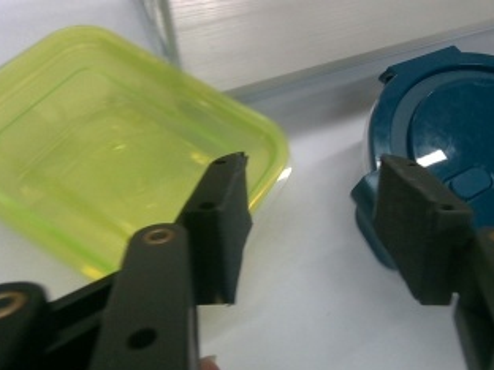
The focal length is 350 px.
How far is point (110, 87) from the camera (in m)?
0.213
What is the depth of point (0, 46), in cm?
23.8
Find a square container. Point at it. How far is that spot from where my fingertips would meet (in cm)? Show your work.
Where the fingertips would meet: at (305, 175), depth ≈ 10.8 cm
Square container: at (103, 149), depth ≈ 21.5 cm
Ahead = object depth - fingertip depth = 21.5 - 10.8 = 10.7 cm
Right of the fingertips ≈ -12.2 cm
Down from the fingertips ≈ -2.1 cm
Distance = √(ahead² + right² + down²) = √(10.7² + (-12.2)² + (-2.1)²) = 16.4 cm
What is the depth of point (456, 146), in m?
0.171
